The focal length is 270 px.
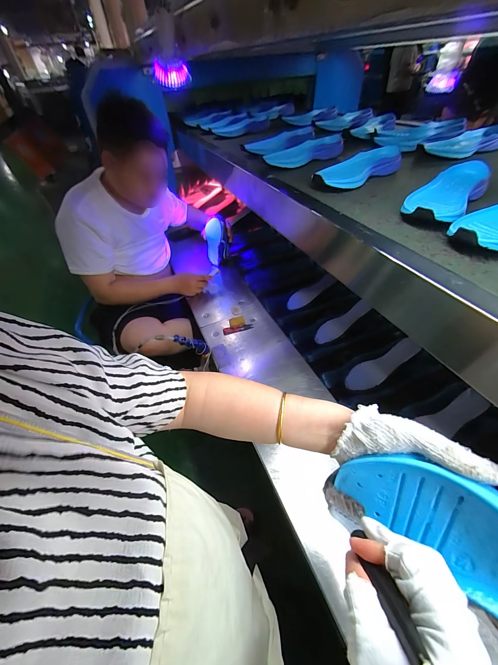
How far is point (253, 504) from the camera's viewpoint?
826mm

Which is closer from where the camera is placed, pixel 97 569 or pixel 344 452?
pixel 97 569

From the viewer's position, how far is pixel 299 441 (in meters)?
0.305

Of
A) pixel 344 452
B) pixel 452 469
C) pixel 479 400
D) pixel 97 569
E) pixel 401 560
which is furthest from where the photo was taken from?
pixel 479 400

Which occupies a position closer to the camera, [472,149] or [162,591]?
[162,591]

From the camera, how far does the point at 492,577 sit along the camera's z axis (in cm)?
20.5

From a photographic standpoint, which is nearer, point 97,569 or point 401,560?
point 97,569

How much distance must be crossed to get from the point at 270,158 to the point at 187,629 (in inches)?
35.43

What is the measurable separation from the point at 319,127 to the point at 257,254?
0.554 m

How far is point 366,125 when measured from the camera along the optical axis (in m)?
0.962

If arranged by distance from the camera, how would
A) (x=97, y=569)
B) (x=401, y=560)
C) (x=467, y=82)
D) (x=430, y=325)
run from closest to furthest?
1. (x=97, y=569)
2. (x=401, y=560)
3. (x=430, y=325)
4. (x=467, y=82)

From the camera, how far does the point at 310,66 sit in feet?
4.666

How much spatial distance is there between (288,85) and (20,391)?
1860mm

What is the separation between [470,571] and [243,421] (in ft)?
0.733

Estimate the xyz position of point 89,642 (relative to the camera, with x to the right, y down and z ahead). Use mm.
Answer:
(-84, 164, 143)

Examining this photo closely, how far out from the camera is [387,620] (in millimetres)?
171

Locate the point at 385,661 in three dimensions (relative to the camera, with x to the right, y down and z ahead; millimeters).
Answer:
(77, 186, 153)

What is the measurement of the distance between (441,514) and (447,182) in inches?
22.42

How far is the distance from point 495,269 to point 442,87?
119.2 centimetres

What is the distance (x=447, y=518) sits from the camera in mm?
229

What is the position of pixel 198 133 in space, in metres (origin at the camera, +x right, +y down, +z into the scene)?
(-0.233, -0.924, 1.261)

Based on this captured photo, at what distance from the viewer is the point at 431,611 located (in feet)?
0.541

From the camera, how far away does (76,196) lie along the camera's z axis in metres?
0.876
